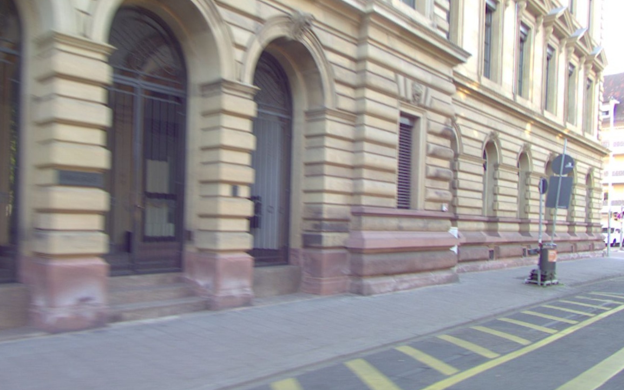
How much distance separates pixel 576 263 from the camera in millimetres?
23117

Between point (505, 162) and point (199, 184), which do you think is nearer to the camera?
point (199, 184)

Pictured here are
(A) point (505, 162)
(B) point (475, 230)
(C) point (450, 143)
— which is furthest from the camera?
(A) point (505, 162)

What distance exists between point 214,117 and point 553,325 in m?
6.29

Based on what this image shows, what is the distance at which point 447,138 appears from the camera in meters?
14.4

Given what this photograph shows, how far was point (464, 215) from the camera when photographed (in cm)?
1724

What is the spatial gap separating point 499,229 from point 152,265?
46.5 feet

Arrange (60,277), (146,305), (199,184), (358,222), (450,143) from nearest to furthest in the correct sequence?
(60,277), (146,305), (199,184), (358,222), (450,143)

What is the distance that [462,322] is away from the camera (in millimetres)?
9371

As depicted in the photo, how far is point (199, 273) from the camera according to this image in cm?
862

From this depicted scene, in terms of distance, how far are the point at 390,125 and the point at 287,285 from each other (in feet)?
13.9

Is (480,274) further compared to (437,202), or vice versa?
(480,274)

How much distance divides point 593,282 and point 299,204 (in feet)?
35.5

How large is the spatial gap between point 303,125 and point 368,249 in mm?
2770

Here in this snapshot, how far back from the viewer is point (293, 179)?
11.2 meters

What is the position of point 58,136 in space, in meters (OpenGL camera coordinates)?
(-3.13, 0.71, -6.32)

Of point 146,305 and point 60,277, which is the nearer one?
point 60,277

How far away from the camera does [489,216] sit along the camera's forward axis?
1882 cm

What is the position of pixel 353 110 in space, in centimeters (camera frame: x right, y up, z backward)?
(82, 168, -1152)

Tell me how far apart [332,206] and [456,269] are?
17.0ft

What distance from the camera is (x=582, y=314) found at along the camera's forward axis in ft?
34.4

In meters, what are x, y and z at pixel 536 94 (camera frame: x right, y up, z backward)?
(8.86, 3.82, -23.31)

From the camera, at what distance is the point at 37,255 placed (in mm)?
6516
